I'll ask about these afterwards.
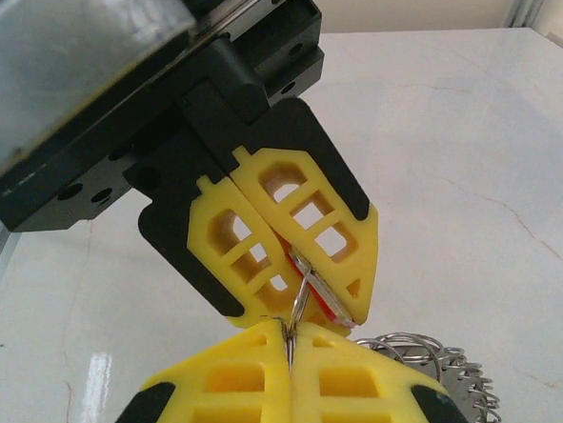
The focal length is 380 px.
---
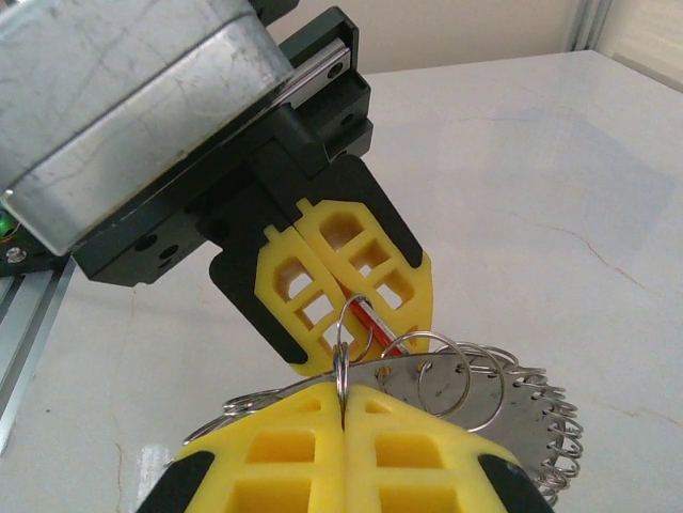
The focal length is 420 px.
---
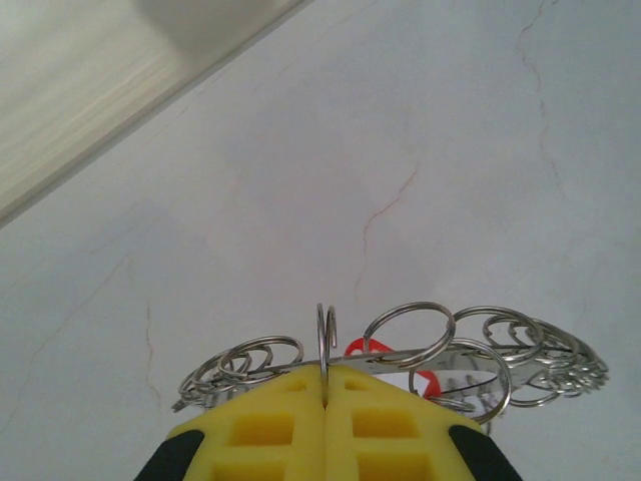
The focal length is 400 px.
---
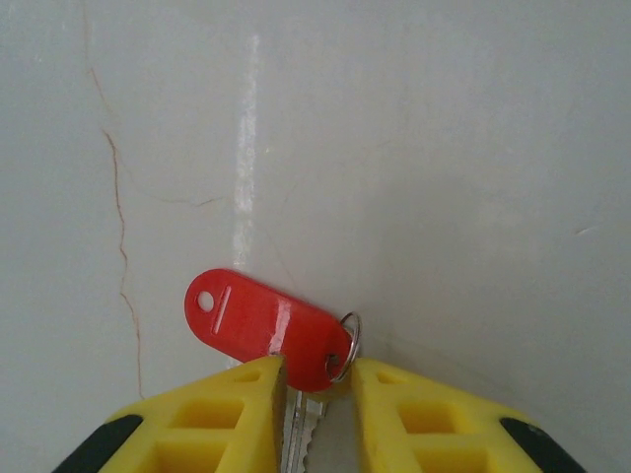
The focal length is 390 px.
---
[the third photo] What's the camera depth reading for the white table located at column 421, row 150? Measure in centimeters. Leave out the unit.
35.2

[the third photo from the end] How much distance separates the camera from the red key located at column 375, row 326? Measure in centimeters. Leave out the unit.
12.5

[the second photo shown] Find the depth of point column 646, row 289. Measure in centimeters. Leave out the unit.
29.6

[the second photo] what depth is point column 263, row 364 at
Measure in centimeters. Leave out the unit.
26.5

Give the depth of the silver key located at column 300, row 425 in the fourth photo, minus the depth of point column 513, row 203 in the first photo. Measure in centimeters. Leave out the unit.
-22.7

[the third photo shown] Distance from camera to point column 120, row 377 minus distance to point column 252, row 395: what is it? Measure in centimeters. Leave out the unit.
25.9

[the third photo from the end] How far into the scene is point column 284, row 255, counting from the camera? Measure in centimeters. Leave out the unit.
11.9

